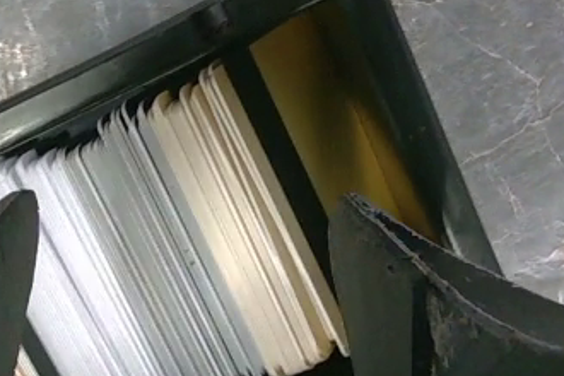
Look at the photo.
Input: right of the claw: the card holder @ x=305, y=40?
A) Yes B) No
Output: A
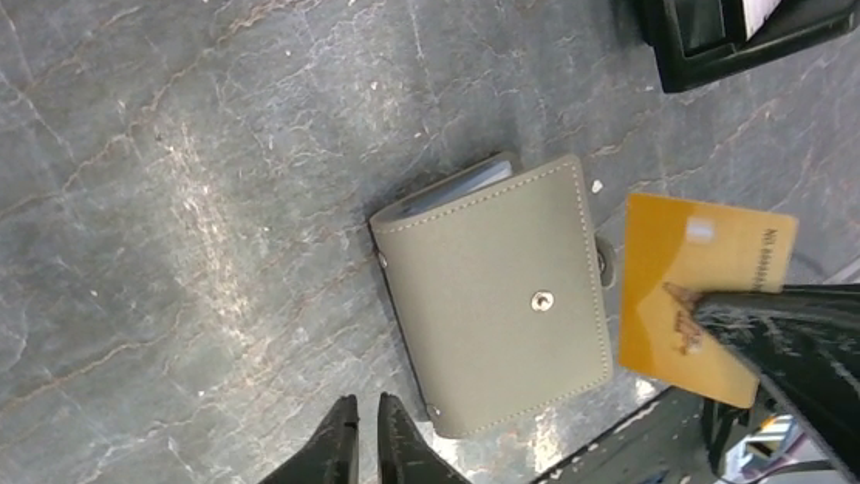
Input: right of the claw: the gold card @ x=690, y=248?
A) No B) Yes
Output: B
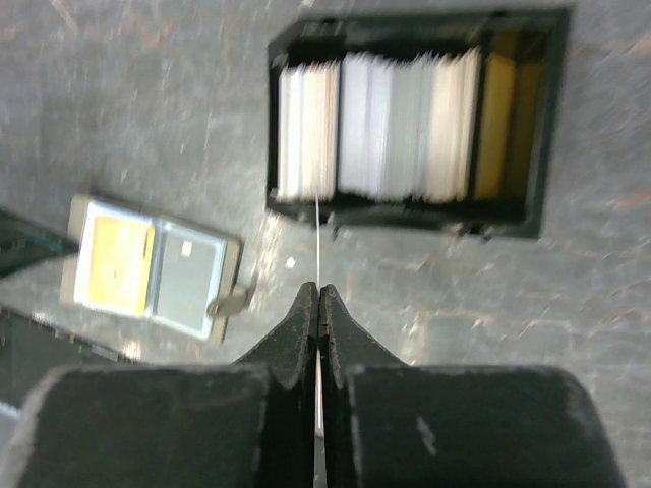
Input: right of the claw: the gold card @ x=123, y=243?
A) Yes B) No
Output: B
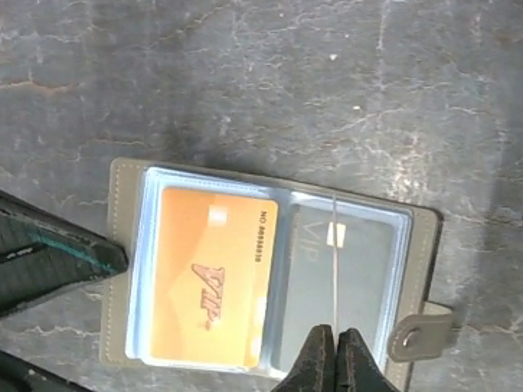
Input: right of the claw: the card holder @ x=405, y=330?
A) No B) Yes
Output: B
